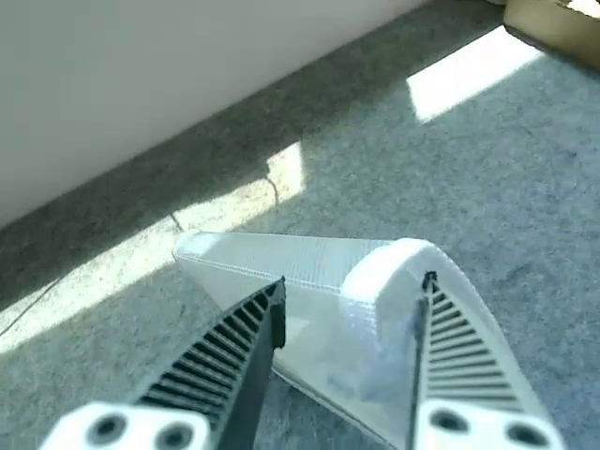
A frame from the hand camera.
**What distance is point column 176, row 181 from the camera at? Roughly is fine.**
44 cm

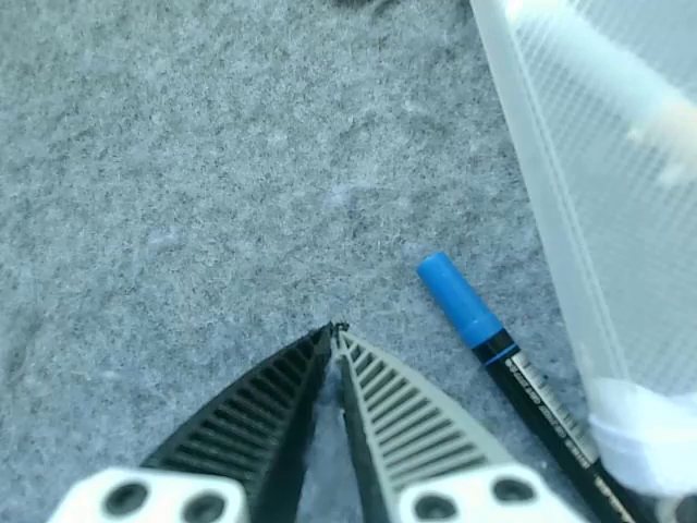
**What distance is point column 274, row 488 from the camera at? Roughly is fine.**
8 cm

